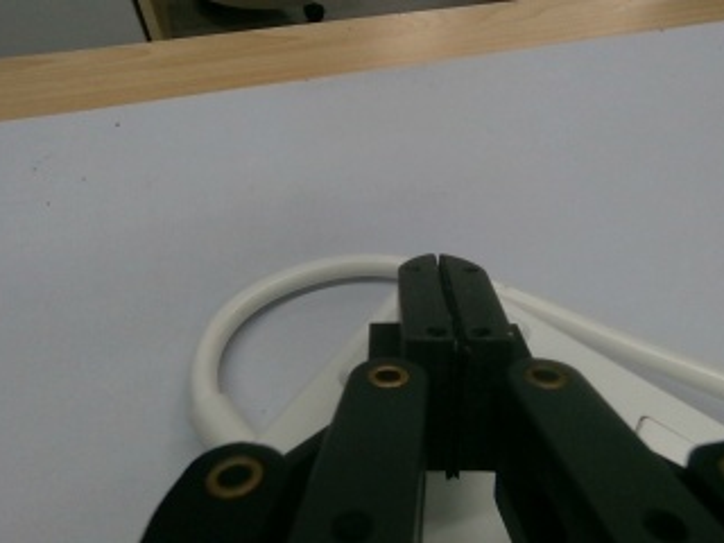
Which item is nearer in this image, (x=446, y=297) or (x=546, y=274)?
(x=446, y=297)

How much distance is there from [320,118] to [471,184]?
72 millimetres

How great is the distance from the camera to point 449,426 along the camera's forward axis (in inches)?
3.01

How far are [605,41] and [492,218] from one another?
0.16 m

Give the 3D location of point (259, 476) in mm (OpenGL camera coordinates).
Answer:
(-12, -23, -56)

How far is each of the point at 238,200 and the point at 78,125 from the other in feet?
0.27

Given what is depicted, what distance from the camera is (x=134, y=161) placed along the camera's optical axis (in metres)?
0.19

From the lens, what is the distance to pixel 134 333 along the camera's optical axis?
5.68 inches

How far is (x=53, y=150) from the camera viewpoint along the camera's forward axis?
0.642 feet

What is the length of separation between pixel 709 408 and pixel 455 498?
0.09 meters

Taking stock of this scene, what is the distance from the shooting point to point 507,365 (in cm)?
7.4

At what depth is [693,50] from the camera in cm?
25.1

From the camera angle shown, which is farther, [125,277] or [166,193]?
[166,193]

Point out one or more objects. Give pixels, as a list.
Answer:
- white cable (250,308)

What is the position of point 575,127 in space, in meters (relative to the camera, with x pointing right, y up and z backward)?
(0.093, 0.062, -0.208)

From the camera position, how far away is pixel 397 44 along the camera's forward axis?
0.29m

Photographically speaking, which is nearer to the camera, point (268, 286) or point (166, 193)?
point (268, 286)

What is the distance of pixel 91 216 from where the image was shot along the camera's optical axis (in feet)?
0.57
